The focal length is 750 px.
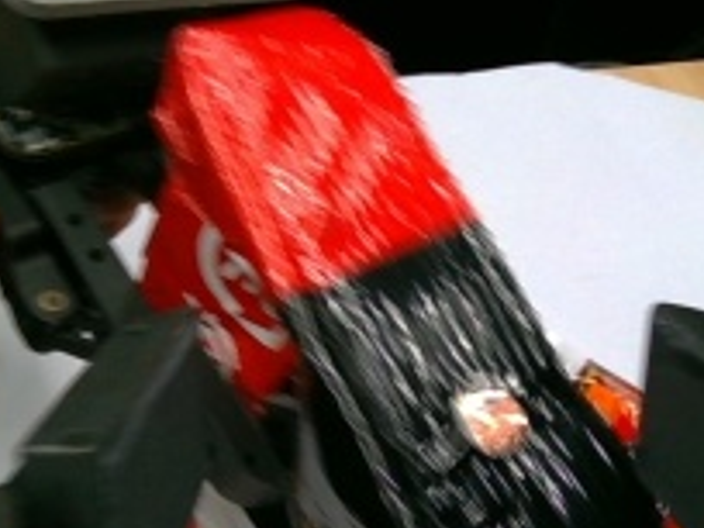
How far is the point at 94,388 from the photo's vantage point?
8.2 centimetres

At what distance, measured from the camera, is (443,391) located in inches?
4.63

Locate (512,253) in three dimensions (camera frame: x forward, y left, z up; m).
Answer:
(0.431, -0.092, 0.006)

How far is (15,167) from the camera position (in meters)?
0.174

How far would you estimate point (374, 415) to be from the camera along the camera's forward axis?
11.2cm

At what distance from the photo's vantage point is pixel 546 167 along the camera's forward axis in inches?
19.16

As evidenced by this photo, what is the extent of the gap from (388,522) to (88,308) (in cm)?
9.0

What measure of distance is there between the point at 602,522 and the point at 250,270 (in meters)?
0.068

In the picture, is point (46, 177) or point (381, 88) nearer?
point (381, 88)

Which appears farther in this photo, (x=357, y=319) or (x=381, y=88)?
(x=381, y=88)

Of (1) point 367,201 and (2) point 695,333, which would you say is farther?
(1) point 367,201

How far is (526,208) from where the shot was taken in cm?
45.8

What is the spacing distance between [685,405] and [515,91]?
0.484 meters

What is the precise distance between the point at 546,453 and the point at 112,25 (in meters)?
0.117

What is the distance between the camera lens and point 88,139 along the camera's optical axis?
0.586 ft

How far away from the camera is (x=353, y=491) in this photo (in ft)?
0.378

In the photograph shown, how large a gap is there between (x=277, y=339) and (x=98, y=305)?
5.7 cm

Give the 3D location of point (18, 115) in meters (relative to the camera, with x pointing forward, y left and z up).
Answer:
(0.173, 0.076, 0.034)

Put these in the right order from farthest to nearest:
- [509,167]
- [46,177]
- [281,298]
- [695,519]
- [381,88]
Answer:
[509,167] > [46,177] > [381,88] > [281,298] > [695,519]

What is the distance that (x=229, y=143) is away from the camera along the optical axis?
128 mm

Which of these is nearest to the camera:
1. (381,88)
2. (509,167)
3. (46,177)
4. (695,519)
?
(695,519)

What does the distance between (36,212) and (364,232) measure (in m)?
0.087

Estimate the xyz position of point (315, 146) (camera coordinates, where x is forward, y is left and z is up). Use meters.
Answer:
(0.132, 0.006, 0.020)
